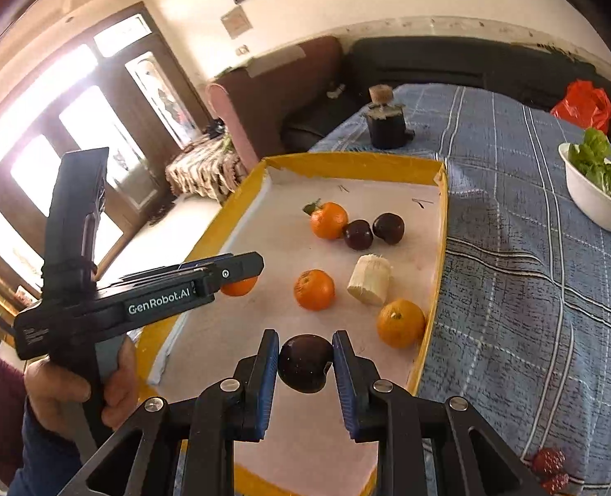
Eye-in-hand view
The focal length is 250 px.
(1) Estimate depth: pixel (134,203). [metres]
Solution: 2.409
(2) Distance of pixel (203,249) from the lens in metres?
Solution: 0.265
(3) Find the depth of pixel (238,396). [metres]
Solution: 0.068
